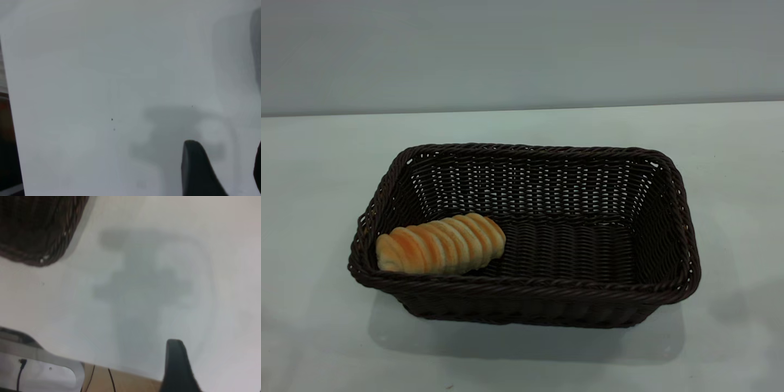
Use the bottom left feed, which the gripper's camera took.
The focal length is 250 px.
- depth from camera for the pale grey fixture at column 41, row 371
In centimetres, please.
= 77.1
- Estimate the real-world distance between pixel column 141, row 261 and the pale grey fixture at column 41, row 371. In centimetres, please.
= 55.6
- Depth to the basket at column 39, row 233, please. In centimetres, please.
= 34.2
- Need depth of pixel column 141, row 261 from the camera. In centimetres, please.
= 39.5
